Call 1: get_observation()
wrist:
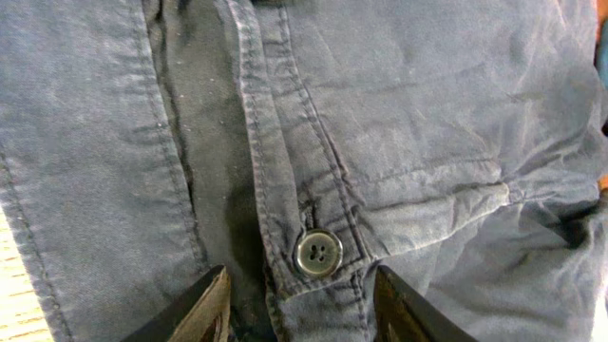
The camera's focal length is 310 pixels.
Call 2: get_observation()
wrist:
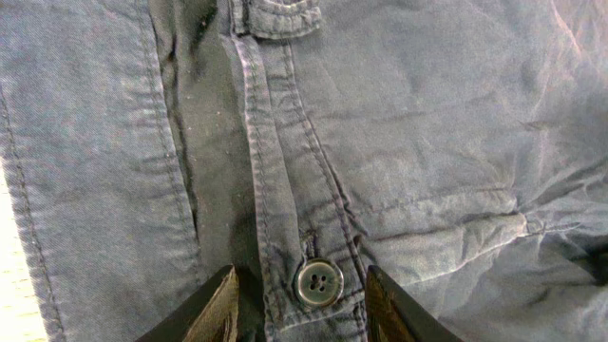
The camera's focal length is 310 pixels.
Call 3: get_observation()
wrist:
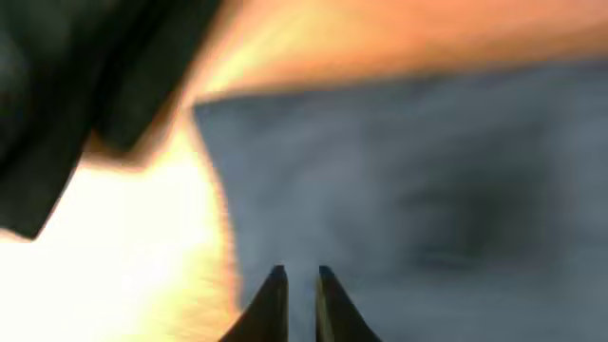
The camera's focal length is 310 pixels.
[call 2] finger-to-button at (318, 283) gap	1.8cm.
